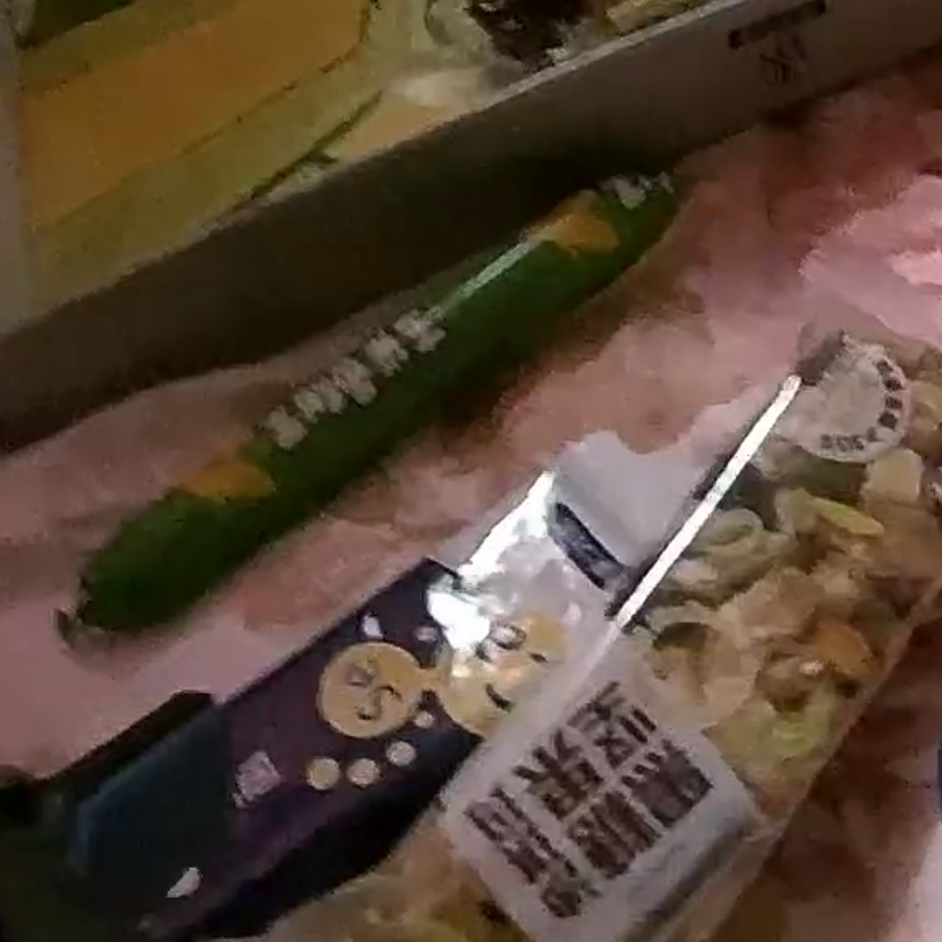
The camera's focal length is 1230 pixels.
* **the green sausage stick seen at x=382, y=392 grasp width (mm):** 21
